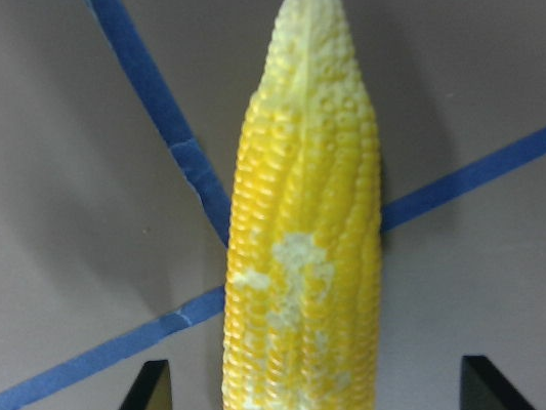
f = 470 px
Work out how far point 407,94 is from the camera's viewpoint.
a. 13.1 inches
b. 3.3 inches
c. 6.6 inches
c.
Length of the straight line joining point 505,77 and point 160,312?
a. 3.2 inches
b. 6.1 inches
b.
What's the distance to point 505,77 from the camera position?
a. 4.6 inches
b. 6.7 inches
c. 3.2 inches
b.
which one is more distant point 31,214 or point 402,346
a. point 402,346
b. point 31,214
a.
